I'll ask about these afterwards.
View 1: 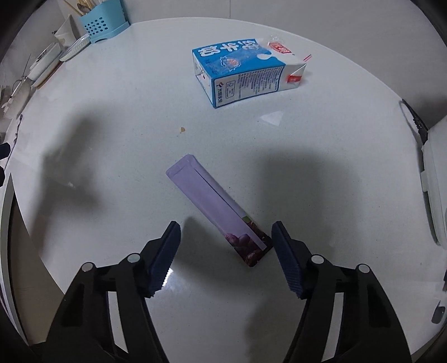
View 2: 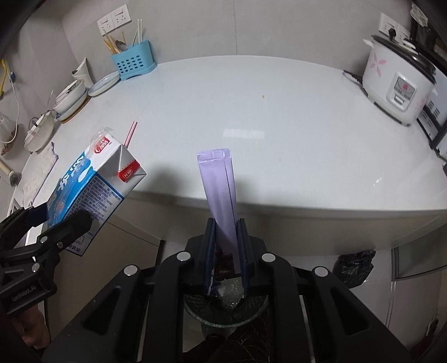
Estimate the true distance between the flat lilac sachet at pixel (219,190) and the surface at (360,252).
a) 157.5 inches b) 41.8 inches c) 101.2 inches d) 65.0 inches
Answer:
b
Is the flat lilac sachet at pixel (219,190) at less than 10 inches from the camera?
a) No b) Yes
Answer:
b
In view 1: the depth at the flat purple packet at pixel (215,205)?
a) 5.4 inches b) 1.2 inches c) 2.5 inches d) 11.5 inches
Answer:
a
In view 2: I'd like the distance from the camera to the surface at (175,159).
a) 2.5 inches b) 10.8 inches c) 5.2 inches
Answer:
b
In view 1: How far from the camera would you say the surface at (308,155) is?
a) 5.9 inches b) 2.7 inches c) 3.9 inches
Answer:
a
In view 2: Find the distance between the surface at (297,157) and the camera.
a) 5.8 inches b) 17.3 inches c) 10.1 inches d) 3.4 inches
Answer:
c
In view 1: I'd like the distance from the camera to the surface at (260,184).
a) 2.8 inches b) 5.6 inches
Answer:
b
